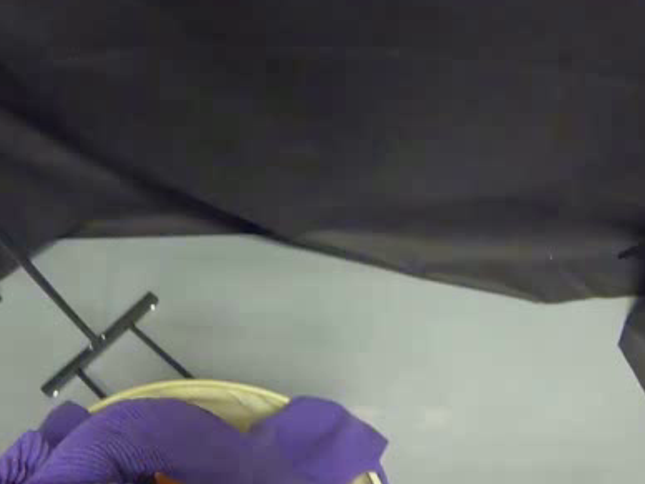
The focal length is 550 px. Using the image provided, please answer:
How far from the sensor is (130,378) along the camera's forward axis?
90.9 centimetres

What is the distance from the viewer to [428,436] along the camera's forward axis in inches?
33.09

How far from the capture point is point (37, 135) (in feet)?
2.875

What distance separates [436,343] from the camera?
0.928 metres

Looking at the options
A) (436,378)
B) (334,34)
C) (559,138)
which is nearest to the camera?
(334,34)

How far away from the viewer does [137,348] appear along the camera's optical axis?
3.077 feet

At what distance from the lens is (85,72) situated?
701 millimetres

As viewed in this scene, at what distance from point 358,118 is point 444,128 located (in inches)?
5.22

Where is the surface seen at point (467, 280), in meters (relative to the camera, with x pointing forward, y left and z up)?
(1.018, -0.291, -0.080)

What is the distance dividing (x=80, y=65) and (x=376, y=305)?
0.678 meters

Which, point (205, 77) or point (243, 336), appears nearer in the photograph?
point (205, 77)

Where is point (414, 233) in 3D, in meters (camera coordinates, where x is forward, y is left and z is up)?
(1.003, -0.178, 0.017)

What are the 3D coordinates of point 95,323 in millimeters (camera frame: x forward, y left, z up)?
(995, 452, -192)

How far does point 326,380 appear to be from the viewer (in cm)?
90.6

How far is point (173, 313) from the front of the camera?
99.3cm

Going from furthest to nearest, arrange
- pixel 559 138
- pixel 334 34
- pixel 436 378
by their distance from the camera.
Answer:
pixel 436 378 > pixel 559 138 > pixel 334 34

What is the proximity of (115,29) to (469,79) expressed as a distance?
1.593 ft

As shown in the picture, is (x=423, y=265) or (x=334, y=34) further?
(x=423, y=265)

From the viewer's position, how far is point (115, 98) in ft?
2.466

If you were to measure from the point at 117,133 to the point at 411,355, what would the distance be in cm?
66.6

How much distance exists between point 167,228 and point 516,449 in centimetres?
84.2

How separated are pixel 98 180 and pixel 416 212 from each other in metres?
0.623

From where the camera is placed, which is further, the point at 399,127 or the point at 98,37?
the point at 399,127
